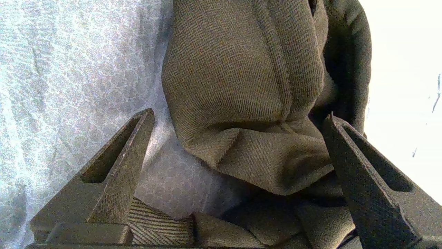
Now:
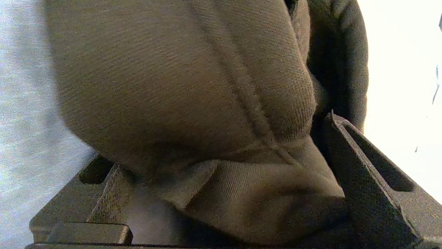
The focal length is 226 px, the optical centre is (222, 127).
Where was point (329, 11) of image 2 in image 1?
[343, 20]
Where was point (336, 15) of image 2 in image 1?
[348, 23]
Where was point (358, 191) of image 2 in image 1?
on the gripper
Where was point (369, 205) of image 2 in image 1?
on the gripper
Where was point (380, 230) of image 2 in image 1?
on the gripper
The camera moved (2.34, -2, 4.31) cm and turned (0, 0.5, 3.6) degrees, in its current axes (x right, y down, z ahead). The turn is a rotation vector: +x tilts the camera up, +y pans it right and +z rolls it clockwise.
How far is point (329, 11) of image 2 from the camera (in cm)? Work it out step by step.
Match in image 1: (343, 20)
Lens distortion: small
Corrected for the turn = (343, 20) rotated by (0, -0.5, -3.6) degrees = (334, 13)
Disparity in x = 334 - 329 = 5 px, too small to triangulate
Depth ≈ 14.5 cm
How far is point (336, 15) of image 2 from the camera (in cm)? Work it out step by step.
Match in image 1: (348, 23)
Lens distortion: small
Corrected for the turn = (348, 23) rotated by (0, -0.5, -3.6) degrees = (339, 16)
Disparity in x = 339 - 336 = 3 px, too small to triangulate
Depth ≈ 14.5 cm
